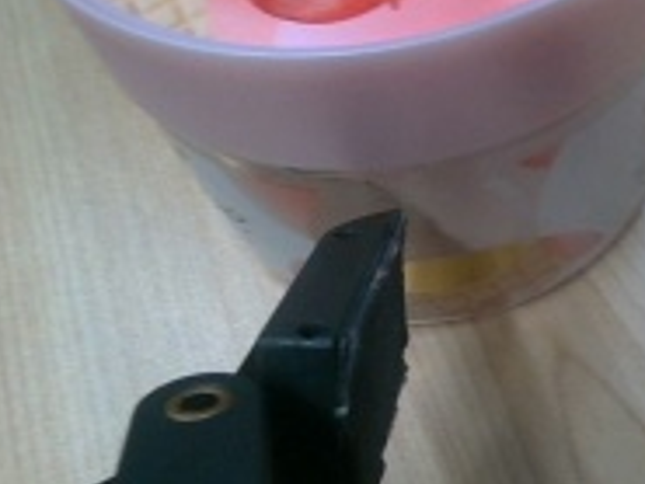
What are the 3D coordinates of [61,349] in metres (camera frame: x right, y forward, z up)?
(-0.047, 0.155, -0.020)

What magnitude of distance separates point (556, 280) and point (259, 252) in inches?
2.14

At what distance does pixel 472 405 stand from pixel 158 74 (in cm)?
7.4

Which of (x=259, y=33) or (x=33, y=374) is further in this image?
(x=33, y=374)

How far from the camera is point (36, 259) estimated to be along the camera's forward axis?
0.549 feet

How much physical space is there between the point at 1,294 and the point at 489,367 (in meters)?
0.098

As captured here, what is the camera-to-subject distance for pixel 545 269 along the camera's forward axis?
123 mm

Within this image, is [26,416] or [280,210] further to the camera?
[26,416]

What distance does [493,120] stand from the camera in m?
0.086

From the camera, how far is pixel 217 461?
0.203 ft

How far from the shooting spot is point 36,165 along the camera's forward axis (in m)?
0.180

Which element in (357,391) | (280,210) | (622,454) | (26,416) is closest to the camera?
(357,391)

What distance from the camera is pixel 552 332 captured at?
129mm

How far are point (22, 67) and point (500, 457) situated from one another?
0.146 meters

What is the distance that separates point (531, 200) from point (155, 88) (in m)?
0.050

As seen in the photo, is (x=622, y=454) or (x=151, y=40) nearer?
(x=151, y=40)

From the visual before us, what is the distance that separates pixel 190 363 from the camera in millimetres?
146

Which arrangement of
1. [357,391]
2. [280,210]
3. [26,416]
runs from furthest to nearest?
[26,416], [280,210], [357,391]

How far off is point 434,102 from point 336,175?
0.013 meters

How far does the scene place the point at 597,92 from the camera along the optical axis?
0.088 metres

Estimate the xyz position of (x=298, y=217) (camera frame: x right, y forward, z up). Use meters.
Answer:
(-0.002, 0.094, 0.003)

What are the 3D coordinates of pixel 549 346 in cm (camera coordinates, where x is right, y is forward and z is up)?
(4.0, 12.8, -1.8)

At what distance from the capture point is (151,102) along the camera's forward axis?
0.099 meters
